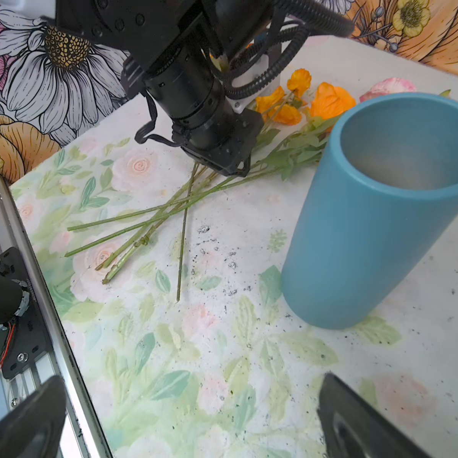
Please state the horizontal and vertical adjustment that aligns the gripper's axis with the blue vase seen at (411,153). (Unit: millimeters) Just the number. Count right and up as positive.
(+138, +62)

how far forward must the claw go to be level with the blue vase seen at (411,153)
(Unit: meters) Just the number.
0.102

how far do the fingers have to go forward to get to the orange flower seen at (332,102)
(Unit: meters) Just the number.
0.359

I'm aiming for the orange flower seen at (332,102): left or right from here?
right

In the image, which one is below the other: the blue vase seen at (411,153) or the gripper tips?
the gripper tips

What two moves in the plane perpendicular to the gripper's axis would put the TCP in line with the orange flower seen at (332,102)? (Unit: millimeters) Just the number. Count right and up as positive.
(+212, +90)

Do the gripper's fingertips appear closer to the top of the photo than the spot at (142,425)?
yes

